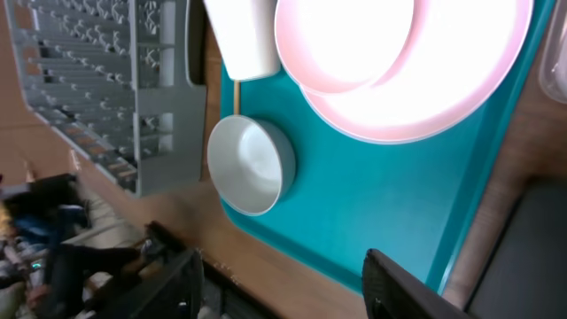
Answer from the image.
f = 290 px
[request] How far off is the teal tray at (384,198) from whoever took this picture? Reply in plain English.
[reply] It's roughly 11.5 inches from the lens.
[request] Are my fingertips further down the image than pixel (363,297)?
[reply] No.
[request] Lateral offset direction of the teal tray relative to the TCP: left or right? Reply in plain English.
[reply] Going by the photo, right.
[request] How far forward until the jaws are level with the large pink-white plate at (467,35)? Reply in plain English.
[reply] Roughly 6.4 inches.
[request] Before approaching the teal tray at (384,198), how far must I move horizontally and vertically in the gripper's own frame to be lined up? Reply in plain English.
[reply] The gripper should go 4.1 inches right and 3.4 inches down.
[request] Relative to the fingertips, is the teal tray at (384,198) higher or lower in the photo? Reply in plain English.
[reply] In the photo, the teal tray at (384,198) appears higher than the fingertips.
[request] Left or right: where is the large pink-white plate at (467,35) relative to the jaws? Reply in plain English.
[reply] Confirmed: right.
